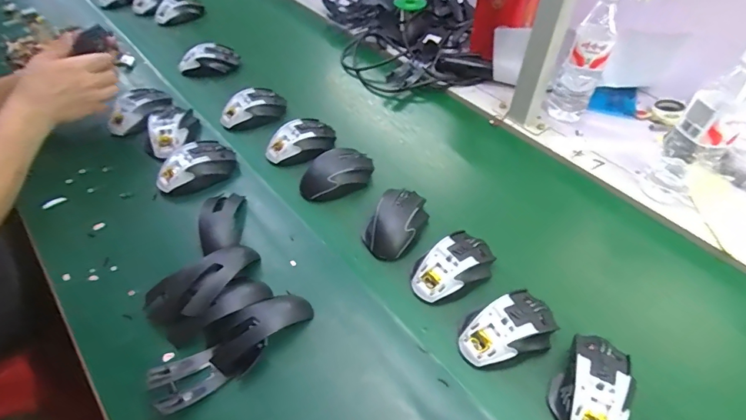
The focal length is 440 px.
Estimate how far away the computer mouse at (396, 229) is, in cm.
60.8
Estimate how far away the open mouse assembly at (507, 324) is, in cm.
50.6
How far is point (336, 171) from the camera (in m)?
0.663
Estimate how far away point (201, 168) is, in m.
0.655
